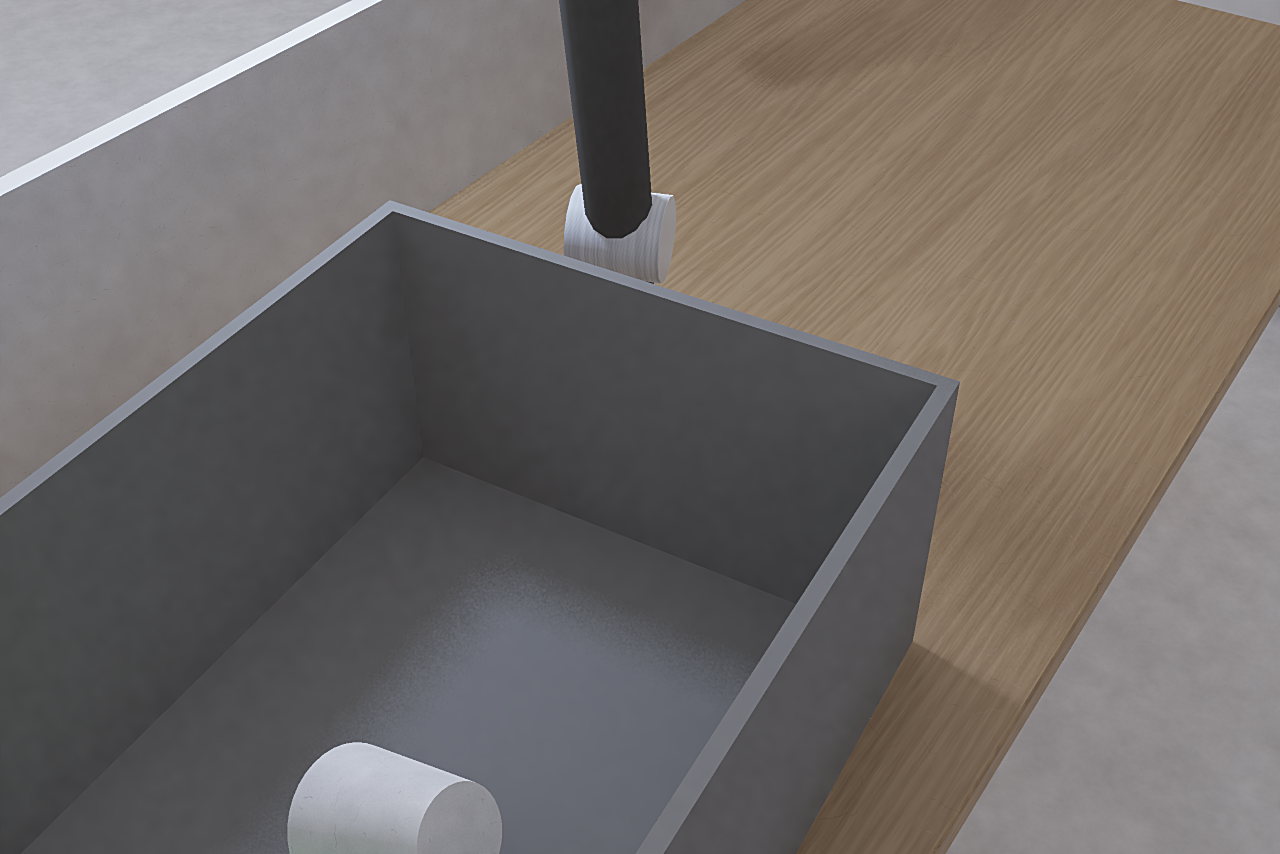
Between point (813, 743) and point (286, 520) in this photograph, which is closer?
point (813, 743)

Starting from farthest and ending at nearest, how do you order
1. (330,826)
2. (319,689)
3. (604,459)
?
(604,459) → (319,689) → (330,826)

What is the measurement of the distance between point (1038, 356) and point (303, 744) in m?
0.67

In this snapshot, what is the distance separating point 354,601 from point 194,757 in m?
0.15

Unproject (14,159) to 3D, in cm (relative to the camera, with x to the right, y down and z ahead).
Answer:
(-129.0, -55.2, 302.9)

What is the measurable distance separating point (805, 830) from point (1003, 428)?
16.41 inches

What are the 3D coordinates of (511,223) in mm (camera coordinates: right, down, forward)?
(-120, -190, 1369)

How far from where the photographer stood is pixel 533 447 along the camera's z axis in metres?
1.04

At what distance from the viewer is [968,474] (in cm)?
110.3

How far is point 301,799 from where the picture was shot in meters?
0.79

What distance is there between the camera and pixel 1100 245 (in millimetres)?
1343

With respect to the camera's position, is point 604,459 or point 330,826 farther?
point 604,459

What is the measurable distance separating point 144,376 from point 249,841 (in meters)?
0.45

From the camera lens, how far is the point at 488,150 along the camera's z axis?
1.43m

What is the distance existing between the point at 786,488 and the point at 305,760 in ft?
1.12

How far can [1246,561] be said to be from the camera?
7.050 ft

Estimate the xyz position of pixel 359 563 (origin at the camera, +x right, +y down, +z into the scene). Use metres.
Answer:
(-0.196, 0.095, 1.026)

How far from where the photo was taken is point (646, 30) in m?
1.59

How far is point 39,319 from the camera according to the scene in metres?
1.05

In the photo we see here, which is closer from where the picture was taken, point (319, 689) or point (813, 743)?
point (813, 743)

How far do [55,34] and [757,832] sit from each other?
3.29 meters

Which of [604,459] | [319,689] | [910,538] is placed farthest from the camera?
[604,459]

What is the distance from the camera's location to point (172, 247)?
1.13 metres
